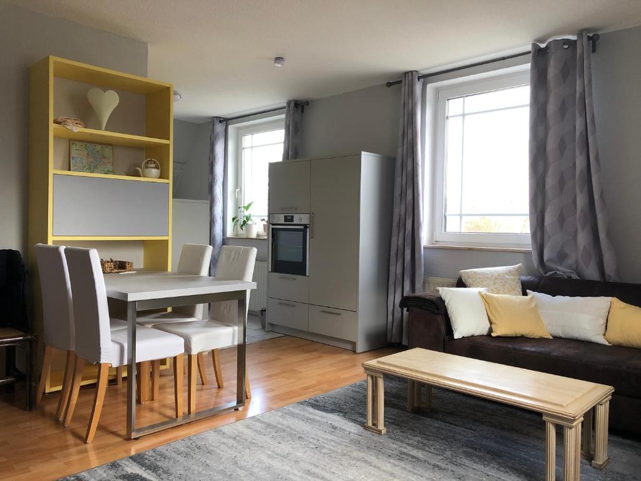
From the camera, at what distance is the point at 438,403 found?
3.30m

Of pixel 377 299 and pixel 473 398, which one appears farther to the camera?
pixel 377 299

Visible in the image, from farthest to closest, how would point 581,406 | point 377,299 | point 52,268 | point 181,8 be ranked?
point 377,299
point 181,8
point 52,268
point 581,406

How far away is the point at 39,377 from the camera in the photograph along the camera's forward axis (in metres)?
3.53

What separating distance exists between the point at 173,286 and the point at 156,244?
50.8 inches

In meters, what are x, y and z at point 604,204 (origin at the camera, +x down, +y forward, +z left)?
(-0.25, 3.62, -1.94)

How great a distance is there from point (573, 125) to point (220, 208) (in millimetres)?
4269

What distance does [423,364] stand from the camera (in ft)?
8.93

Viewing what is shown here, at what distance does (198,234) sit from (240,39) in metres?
2.68

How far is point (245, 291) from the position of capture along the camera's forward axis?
3.08m

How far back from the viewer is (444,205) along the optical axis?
4.77 m

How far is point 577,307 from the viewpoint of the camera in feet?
10.9

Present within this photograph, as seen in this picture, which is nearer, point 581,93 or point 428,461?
point 428,461

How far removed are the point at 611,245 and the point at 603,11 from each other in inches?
59.9

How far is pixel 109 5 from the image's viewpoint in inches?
133

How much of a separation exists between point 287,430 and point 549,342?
65.8 inches

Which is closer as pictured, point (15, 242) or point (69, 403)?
point (69, 403)

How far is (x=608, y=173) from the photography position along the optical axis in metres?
3.75

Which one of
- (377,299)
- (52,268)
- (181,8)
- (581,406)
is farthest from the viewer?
(377,299)

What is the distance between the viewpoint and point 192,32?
386 centimetres

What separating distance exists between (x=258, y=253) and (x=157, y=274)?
2728mm

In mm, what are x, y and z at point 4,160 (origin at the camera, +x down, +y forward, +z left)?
(-519, 3451, 2058)

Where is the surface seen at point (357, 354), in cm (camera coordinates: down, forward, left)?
(97, 453, -32)
